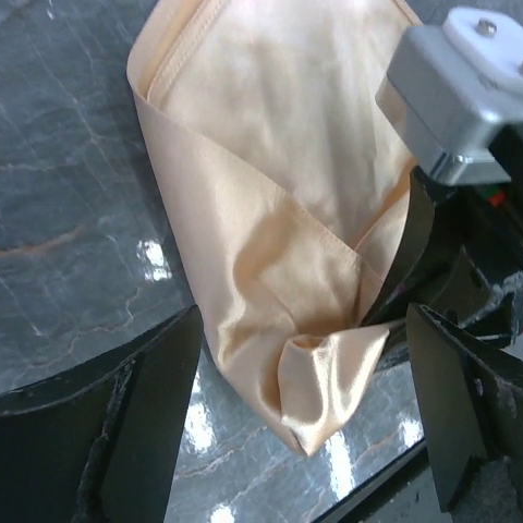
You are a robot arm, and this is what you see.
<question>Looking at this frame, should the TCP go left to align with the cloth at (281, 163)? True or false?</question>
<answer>true</answer>
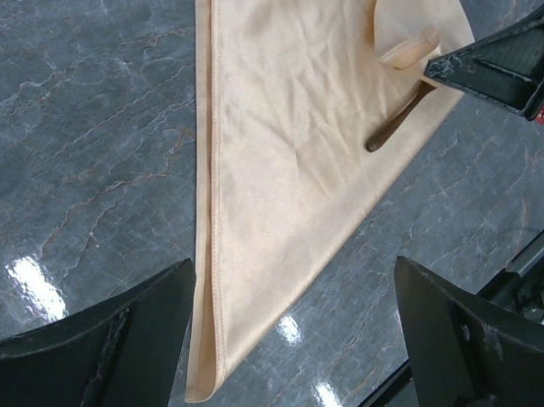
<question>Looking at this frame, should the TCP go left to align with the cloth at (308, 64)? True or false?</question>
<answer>false</answer>
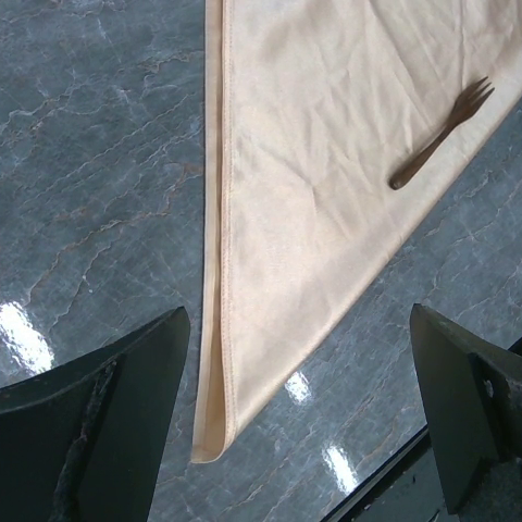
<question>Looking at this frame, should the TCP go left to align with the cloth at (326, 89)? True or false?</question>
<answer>false</answer>
